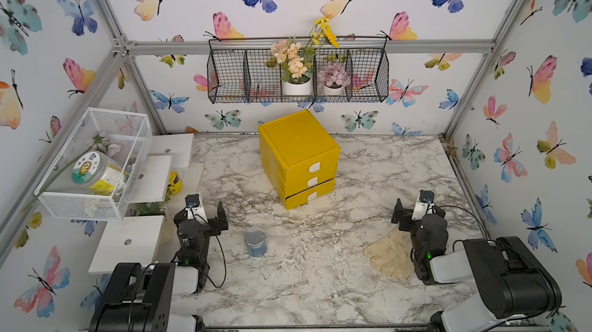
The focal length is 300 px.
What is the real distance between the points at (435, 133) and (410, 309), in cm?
75.1
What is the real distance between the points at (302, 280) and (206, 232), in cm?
31.2
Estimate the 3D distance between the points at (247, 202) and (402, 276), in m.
0.54
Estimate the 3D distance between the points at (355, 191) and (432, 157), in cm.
35.7
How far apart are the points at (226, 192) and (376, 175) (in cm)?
55.4
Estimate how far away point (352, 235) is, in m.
0.96
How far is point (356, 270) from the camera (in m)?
0.89
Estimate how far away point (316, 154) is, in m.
0.88
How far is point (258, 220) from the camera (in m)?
0.99
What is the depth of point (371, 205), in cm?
102.8
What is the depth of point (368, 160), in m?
1.16
